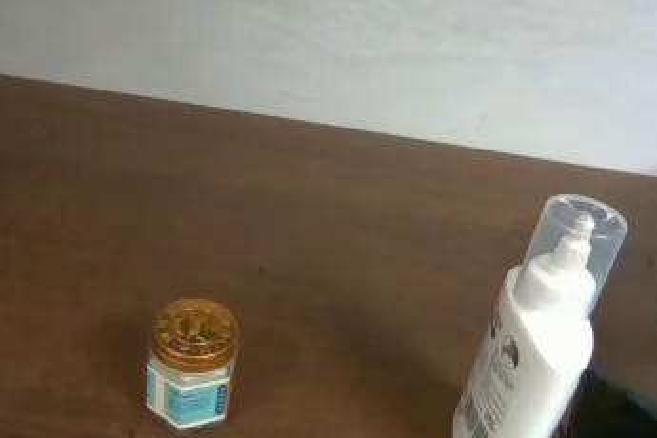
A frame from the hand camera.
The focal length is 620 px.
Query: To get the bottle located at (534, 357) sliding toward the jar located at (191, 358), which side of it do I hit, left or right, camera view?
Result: right
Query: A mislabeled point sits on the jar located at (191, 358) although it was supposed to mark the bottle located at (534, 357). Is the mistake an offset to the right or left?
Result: left
